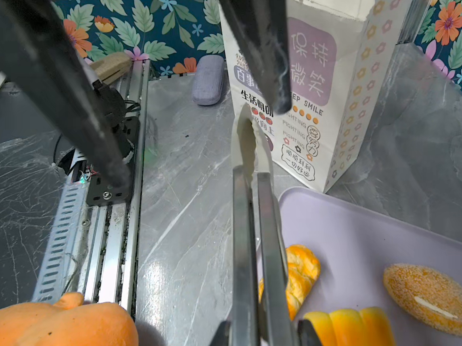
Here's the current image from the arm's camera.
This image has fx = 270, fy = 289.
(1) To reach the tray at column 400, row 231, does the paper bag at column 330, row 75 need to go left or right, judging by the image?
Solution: right
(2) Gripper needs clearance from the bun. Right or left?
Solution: left
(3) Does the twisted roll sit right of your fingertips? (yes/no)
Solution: yes
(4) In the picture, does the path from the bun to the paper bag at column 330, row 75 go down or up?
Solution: up
